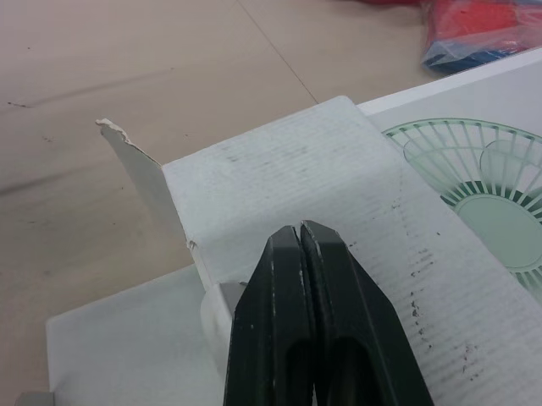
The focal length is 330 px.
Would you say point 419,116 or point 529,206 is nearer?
point 529,206

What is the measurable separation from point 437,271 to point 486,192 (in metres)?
0.043

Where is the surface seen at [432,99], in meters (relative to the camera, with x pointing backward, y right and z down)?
(-0.156, 0.076, -0.050)

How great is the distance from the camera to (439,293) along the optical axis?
99 mm

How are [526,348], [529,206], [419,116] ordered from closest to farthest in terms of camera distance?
[526,348]
[529,206]
[419,116]

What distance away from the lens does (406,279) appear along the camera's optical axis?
102mm

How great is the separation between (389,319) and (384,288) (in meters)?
0.039

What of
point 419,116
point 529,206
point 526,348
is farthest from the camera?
point 419,116

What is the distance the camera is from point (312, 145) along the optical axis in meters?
0.137

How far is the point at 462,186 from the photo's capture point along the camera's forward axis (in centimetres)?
12.5

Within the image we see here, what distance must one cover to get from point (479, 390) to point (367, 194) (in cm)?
6.6

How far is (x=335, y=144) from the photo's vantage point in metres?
0.137

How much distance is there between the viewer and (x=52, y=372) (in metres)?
0.170

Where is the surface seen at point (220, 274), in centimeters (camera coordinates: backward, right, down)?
(-10.3, -1.6, 2.1)

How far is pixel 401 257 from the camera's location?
106 millimetres

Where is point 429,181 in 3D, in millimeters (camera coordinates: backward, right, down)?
(-126, 60, -9)

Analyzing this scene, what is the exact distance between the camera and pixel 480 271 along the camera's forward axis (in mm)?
102

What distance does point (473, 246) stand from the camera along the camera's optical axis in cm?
10.7

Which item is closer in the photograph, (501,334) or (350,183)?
(501,334)

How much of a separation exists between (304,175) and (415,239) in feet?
0.149

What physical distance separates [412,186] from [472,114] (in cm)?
5.8

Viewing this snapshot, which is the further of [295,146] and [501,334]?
[295,146]
